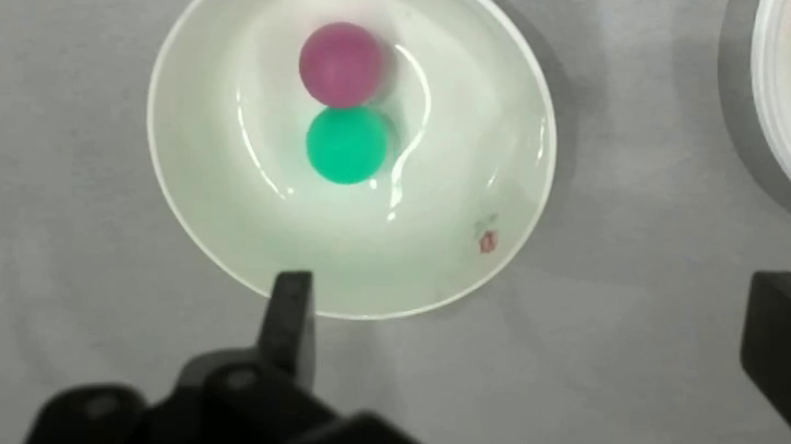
**Tell me how wide the pink ball located at column 340, row 55 is. [inches]**
My estimate is 1.5 in.

**Determine the physical width of the green ball located at column 346, row 140. [inches]**
The green ball located at column 346, row 140: about 1.5 in.

